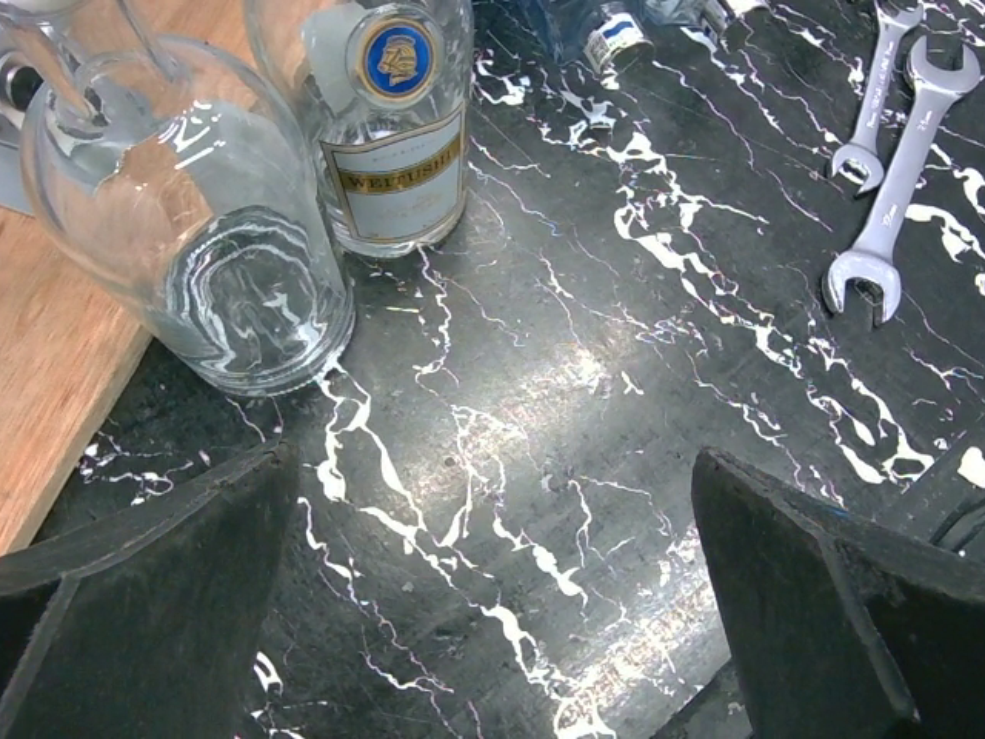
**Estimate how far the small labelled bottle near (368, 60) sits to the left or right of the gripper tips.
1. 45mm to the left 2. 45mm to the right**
1

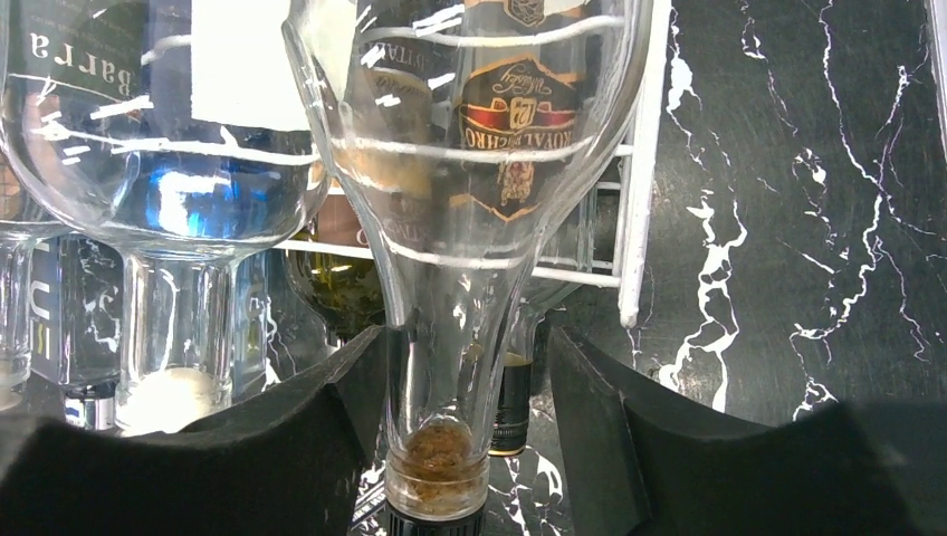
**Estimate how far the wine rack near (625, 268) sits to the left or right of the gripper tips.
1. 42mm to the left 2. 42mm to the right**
2

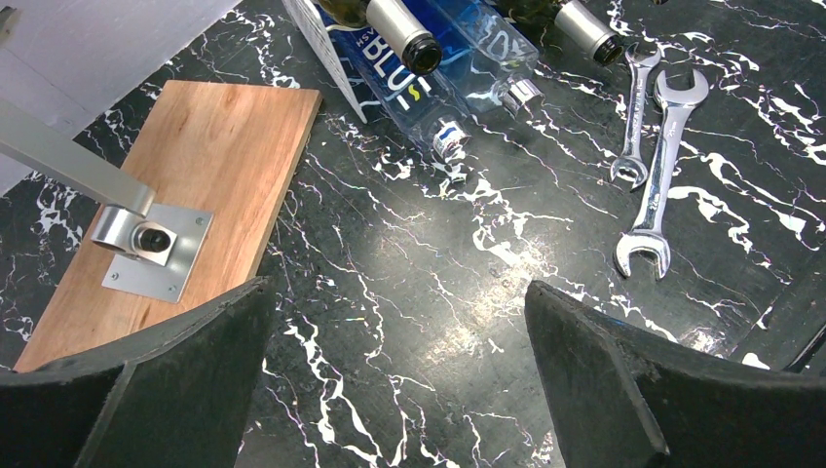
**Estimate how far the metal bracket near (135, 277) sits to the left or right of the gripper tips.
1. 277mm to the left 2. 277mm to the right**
1

